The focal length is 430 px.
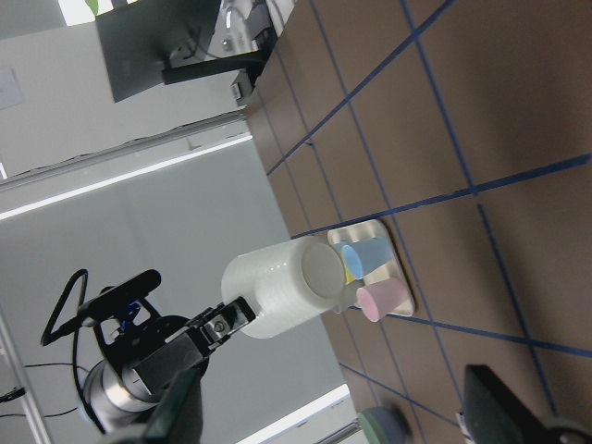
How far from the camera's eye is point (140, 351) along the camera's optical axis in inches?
15.15

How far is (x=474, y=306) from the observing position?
72.1 cm

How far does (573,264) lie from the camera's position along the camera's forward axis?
0.517m

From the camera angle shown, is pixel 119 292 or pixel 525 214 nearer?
pixel 119 292

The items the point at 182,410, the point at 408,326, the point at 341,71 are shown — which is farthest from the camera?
the point at 408,326

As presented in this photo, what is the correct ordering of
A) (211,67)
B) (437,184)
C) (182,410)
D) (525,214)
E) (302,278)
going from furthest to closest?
(211,67), (437,184), (525,214), (302,278), (182,410)

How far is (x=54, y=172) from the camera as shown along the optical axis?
4.423 feet

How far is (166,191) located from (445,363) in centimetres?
194.9

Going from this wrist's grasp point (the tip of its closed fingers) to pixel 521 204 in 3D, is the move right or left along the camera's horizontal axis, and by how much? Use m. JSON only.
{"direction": "right", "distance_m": 0.277}

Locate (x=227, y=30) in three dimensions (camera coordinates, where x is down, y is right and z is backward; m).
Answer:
(-0.638, -0.235, -1.429)

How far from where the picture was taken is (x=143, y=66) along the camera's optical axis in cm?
119.4

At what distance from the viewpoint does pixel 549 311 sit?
1.891 ft

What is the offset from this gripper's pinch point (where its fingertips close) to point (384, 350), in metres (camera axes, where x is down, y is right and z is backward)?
(0.281, 0.217, -0.978)

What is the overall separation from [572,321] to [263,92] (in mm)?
986

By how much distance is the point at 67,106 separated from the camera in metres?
2.370

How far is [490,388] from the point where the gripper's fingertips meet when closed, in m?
0.057

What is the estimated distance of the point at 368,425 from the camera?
3.930 feet

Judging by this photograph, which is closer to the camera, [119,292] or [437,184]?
[119,292]

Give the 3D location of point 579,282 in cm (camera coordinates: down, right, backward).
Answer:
(7.3, 34.1, -51.8)

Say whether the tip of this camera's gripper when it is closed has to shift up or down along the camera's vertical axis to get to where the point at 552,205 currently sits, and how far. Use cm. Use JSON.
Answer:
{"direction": "up", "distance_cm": 7.7}

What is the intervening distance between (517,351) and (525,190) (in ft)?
0.895

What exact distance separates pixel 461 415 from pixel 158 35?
1152 mm

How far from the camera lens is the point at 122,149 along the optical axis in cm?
141.5

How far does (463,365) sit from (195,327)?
63.7 centimetres

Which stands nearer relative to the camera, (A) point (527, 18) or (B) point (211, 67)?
(A) point (527, 18)

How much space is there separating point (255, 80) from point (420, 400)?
1.011 m

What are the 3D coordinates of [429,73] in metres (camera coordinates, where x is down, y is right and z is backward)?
(-0.214, 0.190, -0.621)
